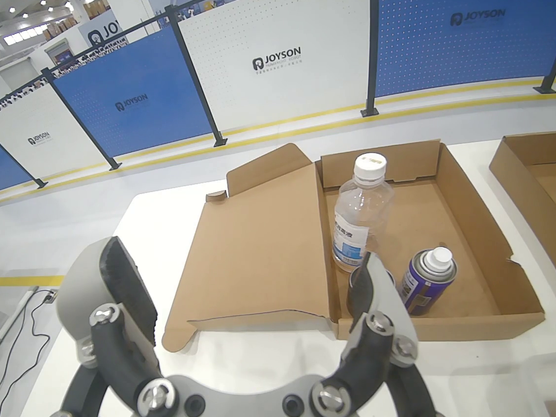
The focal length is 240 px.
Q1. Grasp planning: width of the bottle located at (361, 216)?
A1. 57 millimetres

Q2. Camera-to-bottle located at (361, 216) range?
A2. 263 millimetres

